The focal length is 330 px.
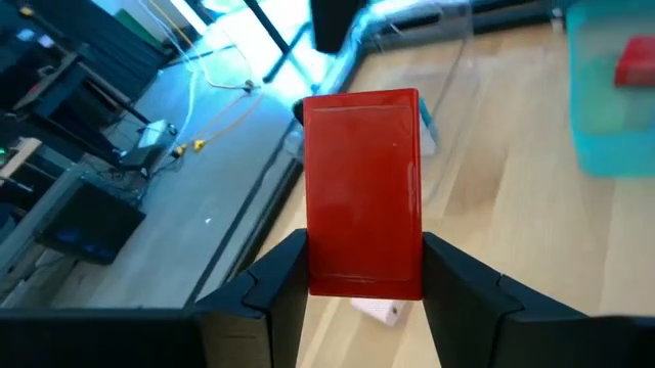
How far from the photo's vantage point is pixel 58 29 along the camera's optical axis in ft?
8.167

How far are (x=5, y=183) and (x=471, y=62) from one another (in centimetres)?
295.8

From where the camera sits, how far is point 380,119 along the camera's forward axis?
0.310ft

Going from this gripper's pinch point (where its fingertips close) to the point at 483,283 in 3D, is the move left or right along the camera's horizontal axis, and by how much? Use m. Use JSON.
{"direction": "right", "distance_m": 0.022}

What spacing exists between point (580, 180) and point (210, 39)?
195.74 inches

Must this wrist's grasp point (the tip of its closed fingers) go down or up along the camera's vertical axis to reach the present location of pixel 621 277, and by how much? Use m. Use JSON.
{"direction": "down", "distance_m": 0.052}

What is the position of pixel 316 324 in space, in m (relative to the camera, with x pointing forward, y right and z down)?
(0.369, -0.015, 0.153)

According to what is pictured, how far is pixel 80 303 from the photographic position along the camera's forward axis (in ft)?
7.820

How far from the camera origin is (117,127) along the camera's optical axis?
3.574 metres

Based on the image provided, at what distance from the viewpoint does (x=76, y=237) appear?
2287 millimetres

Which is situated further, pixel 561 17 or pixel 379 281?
pixel 561 17

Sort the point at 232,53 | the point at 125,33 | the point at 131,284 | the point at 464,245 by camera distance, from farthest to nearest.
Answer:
1. the point at 125,33
2. the point at 232,53
3. the point at 131,284
4. the point at 464,245

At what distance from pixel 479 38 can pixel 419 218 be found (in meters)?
0.510

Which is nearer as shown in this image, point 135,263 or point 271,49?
point 135,263

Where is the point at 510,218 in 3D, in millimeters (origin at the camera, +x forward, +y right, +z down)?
(327, 178, 31)

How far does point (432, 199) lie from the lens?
384mm

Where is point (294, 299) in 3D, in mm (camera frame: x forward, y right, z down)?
(82, -9, 28)

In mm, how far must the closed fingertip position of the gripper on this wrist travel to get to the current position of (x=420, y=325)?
245

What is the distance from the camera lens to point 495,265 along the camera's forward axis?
31.0cm

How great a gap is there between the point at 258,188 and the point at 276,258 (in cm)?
204.3

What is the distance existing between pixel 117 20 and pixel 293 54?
273.4cm

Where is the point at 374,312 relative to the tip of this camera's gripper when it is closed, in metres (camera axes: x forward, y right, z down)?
(0.209, 0.032, 0.101)

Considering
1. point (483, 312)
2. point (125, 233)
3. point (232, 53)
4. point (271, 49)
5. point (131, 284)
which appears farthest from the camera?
point (232, 53)

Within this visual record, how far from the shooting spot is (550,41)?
0.427m

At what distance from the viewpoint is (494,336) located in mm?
61

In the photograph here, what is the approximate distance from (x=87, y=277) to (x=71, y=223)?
0.548m
